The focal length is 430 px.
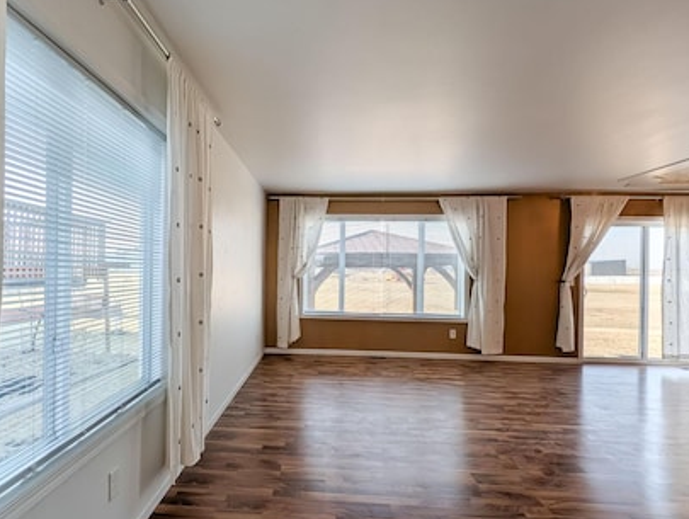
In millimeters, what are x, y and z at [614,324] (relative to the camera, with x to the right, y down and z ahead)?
(3472, 858, 6117)

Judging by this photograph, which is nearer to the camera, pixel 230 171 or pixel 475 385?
pixel 230 171

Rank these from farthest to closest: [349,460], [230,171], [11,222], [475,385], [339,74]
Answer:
[475,385]
[230,171]
[349,460]
[339,74]
[11,222]

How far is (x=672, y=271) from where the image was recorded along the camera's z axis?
5.99 metres

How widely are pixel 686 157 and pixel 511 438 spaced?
2991 millimetres

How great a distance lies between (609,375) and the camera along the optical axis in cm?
542

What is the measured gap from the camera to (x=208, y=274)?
98.2 inches

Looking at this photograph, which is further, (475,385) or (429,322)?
(429,322)

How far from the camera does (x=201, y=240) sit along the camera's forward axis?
2.37 m

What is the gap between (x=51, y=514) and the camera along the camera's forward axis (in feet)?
3.98

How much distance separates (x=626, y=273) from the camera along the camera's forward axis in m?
6.14

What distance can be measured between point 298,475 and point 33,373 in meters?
1.73

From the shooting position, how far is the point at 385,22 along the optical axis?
6.14 ft

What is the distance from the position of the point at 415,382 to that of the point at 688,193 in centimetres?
424

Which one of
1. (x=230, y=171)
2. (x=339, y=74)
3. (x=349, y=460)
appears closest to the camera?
(x=339, y=74)

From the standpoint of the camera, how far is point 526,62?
7.50ft

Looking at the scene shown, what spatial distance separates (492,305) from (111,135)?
5.26 metres

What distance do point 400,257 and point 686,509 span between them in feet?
13.4

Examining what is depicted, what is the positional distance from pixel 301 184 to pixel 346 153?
1.54 m

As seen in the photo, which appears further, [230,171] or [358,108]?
[230,171]

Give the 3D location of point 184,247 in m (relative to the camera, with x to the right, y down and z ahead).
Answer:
(-0.83, -0.06, 2.09)

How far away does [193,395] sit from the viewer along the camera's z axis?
2234mm

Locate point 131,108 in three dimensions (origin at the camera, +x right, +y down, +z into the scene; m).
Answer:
(-0.95, -0.67, 1.79)
